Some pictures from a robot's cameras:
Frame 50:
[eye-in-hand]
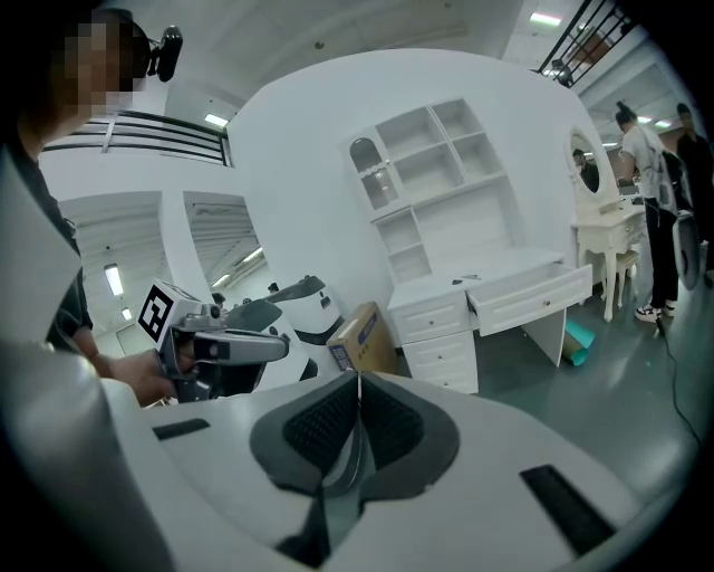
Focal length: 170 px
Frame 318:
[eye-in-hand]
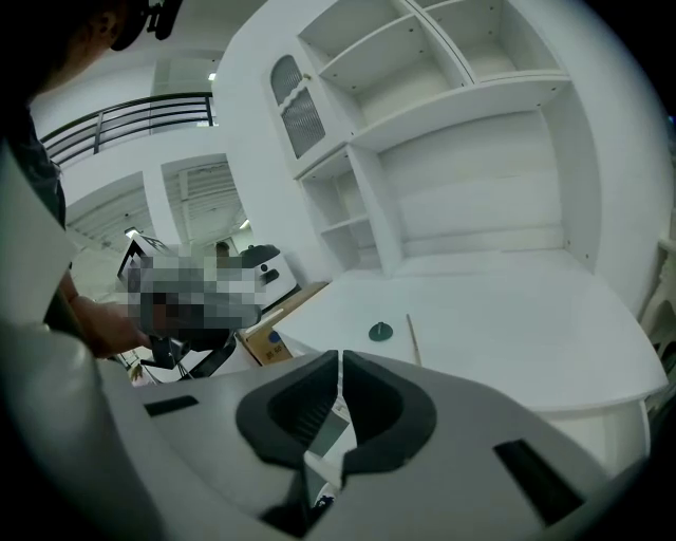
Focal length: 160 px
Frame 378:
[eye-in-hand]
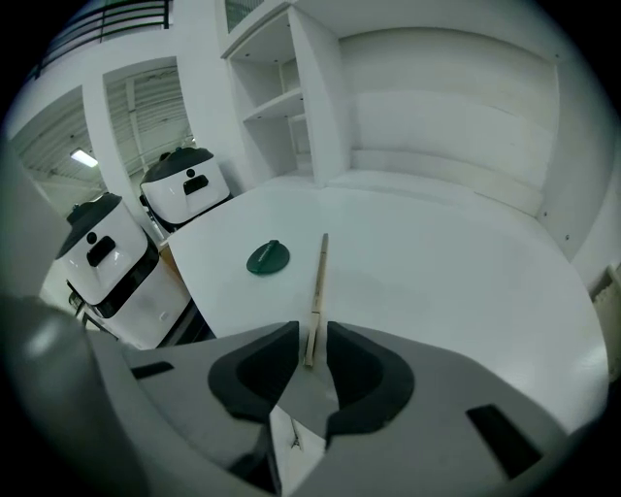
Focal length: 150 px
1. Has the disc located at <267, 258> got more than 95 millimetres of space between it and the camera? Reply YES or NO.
YES.
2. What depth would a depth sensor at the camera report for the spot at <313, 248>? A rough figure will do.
190 millimetres.
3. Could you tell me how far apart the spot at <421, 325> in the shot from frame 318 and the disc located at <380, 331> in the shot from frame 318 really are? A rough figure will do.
95 millimetres.
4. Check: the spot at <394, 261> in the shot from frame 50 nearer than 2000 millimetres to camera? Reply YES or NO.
YES.
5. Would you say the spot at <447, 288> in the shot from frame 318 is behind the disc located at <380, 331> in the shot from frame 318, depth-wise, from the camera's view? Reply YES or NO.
YES.
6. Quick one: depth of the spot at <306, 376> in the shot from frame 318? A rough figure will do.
73 millimetres.
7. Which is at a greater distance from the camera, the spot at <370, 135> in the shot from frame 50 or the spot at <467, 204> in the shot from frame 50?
The spot at <467, 204> in the shot from frame 50.
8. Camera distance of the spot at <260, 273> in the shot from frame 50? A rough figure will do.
3821 millimetres.
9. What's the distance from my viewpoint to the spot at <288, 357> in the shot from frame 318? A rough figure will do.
847 millimetres.
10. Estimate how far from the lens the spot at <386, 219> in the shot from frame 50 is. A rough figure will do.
1134 millimetres.
